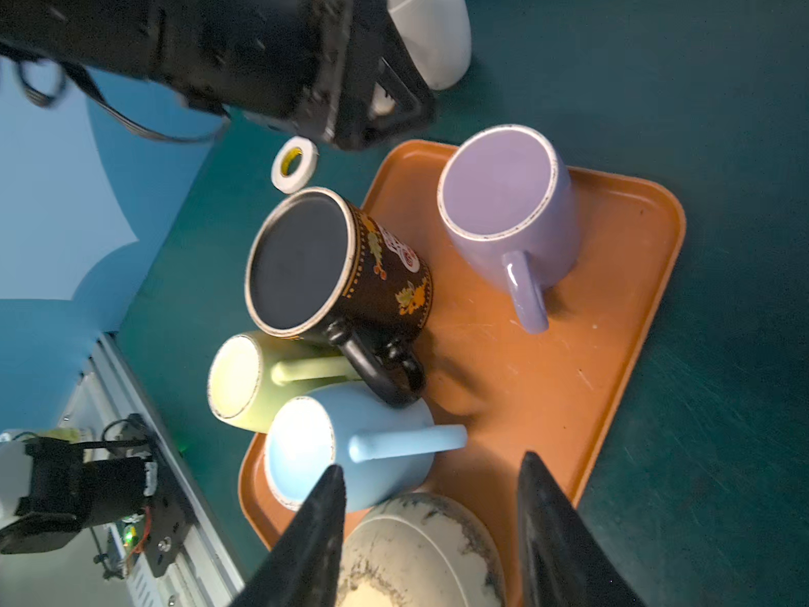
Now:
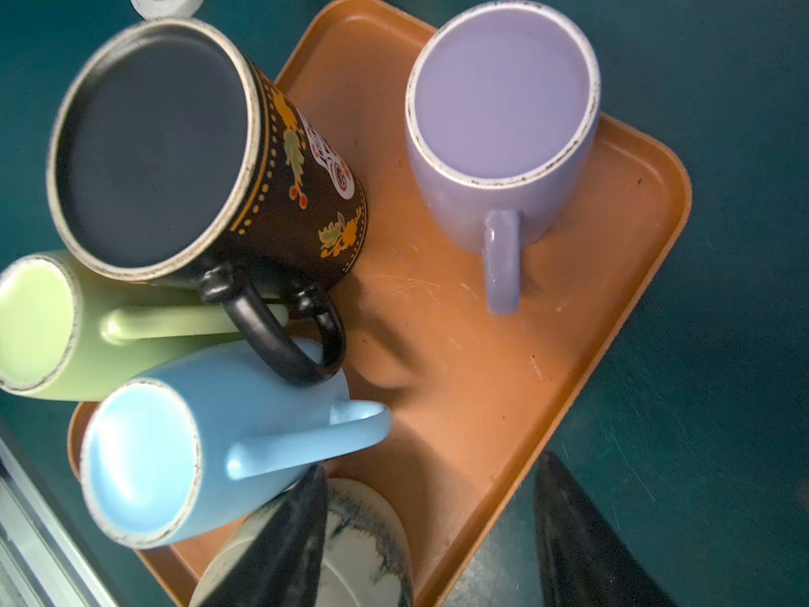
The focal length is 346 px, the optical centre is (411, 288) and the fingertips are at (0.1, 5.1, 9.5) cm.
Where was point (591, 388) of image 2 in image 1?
[638, 391]
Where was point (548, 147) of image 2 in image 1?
[531, 205]
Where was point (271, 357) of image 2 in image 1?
[372, 381]
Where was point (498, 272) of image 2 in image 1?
[522, 300]
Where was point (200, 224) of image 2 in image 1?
[325, 295]
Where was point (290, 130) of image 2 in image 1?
[371, 233]
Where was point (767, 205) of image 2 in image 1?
[763, 207]
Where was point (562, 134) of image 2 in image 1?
[538, 195]
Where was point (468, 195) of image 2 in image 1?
[486, 248]
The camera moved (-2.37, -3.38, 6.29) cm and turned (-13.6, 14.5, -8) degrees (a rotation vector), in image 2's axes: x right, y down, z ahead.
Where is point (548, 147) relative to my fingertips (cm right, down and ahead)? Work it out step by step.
Match in image 1: (531, 205)
Lens distortion: small
Corrected for the turn = (531, 205) rotated by (13.6, -14.5, 8) degrees = (461, 132)
Disparity in x = 461 - 548 = -87 px
Pixels from centre = 461 - 411 = 50 px
Depth = (focal length * move right - pixels from centre * move ahead) / disparity = (346 * (-2.37) - 50 * 6.29) / (-87) = (-820.02 - 314.5) / (-87) = -1134.52 / (-87) = 13.0 cm
Right of the camera ~ 5.1 cm
Down from the camera ~ -4.9 cm
Offset = (right, down, depth) - fingertips = (5.1, -4.9, 13.0) - (0.1, 5.1, 9.5) = (5.0, -10.0, 3.5) cm
Between the fingers? no
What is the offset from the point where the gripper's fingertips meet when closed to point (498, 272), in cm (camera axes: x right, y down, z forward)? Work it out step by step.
Match in image 1: (522, 300)
Lens distortion: small
Corrected for the turn = (522, 300) rotated by (13.6, -14.5, 8) degrees = (435, 227)
Disparity in x = 435 - 498 = -63 px
Pixels from centre = 435 - 411 = 24 px
Depth = (focal length * move right - pixels from centre * move ahead) / disparity = (346 * (-2.37) - 24 * 6.29) / (-63) = (-820.02 - 150.96) / (-63) = -970.98 / (-63) = 15.4 cm
Right of the camera = (x - centre x) * depth / focal length = (498 - 411) * 15.4 / 346 = 3.9 cm
Down from the camera = (y - centre y) * depth / focal length = (272 - 288) * 15.4 / 346 = -0.7 cm
Offset = (right, down, depth) - fingertips = (3.9, -0.7, 15.4) - (0.1, 5.1, 9.5) = (3.8, -5.8, 5.9) cm
Between the fingers? no
